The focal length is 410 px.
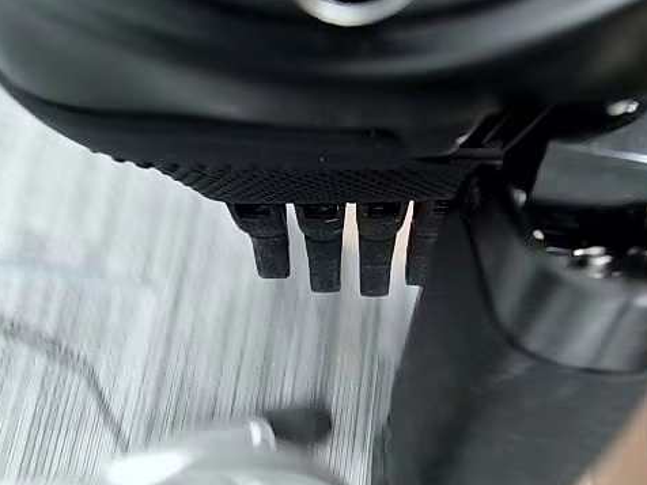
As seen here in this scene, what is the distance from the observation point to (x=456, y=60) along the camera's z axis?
4.7cm

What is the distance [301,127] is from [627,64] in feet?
0.14

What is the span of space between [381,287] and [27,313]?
515 millimetres

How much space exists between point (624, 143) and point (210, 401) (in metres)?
0.55

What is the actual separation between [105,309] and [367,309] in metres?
0.34

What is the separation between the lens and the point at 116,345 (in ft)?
1.74

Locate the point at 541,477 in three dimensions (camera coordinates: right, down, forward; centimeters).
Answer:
(3.7, 4.0, 6.5)

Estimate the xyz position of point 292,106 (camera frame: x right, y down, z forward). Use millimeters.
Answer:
(-4, -18, 56)

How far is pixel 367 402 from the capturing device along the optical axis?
0.55m

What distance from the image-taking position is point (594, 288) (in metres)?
0.05

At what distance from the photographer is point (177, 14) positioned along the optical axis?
0.05m

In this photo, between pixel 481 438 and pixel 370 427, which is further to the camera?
pixel 370 427

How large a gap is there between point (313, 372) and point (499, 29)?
0.54m

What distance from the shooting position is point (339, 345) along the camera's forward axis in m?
0.56

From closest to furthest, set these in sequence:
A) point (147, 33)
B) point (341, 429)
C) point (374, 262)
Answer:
point (147, 33) → point (374, 262) → point (341, 429)

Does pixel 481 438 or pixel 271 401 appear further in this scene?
pixel 271 401

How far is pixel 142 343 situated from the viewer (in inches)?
21.10

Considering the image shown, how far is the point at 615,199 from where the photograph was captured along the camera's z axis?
0.180 feet

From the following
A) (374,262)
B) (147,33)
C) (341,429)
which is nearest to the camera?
(147,33)

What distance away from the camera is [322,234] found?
0.485 feet

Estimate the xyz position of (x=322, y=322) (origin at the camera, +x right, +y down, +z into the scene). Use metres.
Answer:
(0.000, 0.113, 0.569)

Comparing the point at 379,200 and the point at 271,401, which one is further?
the point at 271,401

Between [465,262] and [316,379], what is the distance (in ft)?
1.71
